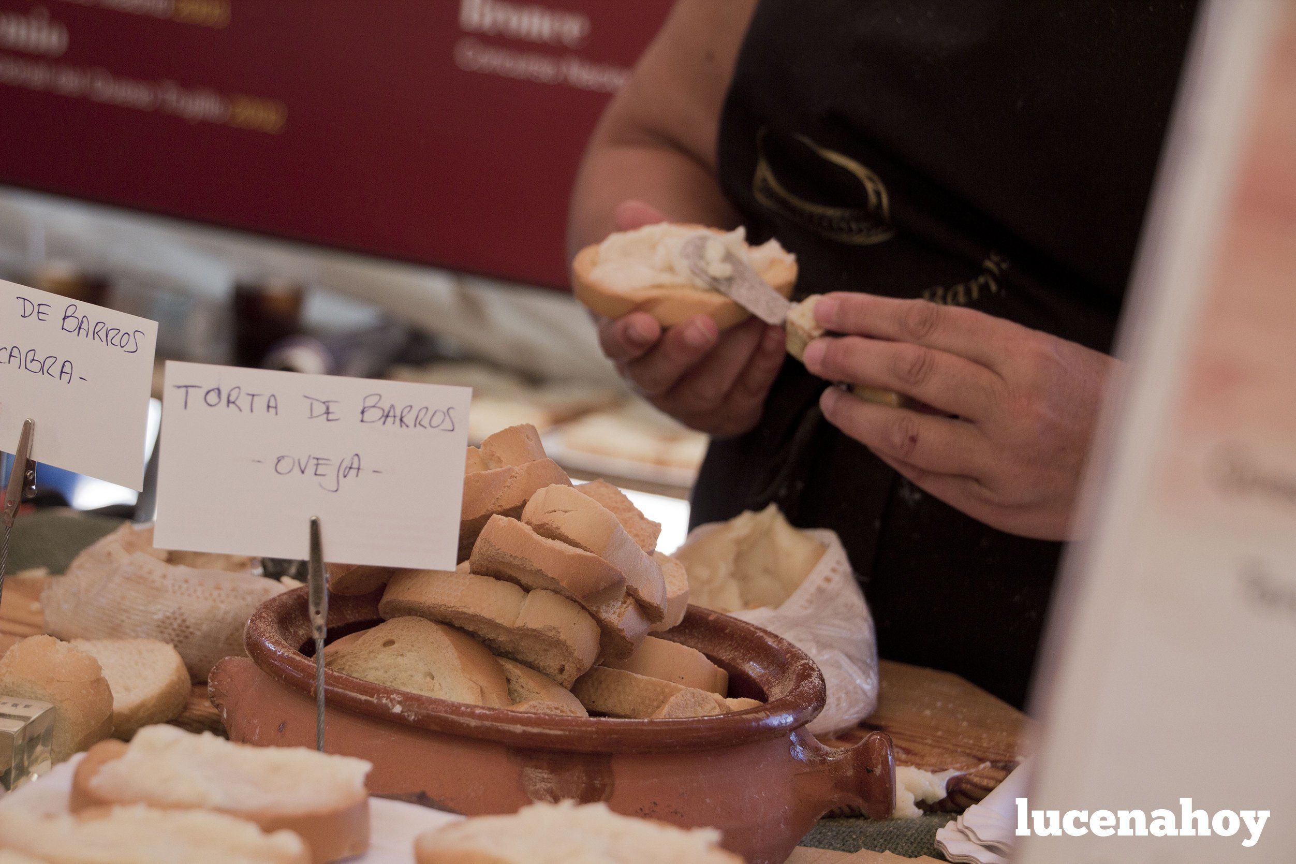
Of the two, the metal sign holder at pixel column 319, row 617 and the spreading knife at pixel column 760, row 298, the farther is the spreading knife.
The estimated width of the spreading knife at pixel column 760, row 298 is 1.8 centimeters.
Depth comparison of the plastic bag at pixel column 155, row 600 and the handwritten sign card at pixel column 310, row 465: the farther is the plastic bag.
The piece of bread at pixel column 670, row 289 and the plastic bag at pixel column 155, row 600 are 32.5 centimeters apart.
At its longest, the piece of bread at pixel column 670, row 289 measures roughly 12.2 centimeters.
